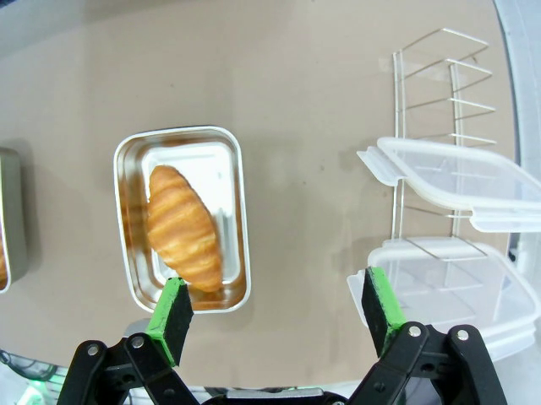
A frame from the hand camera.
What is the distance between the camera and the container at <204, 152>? Roughly 32.7 cm.
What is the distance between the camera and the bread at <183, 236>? Roughly 29.6 cm.
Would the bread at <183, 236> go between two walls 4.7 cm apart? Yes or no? No.
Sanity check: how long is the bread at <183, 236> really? Probably 13.1 cm.
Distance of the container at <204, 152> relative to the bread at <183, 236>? About 9.6 cm apart.
